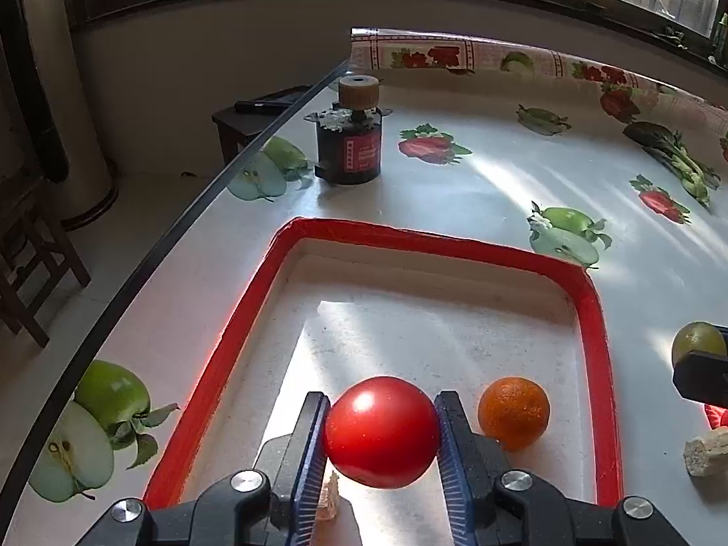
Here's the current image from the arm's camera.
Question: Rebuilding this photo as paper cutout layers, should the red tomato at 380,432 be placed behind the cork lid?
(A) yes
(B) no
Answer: B

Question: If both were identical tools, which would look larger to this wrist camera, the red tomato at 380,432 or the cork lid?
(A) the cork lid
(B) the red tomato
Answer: B

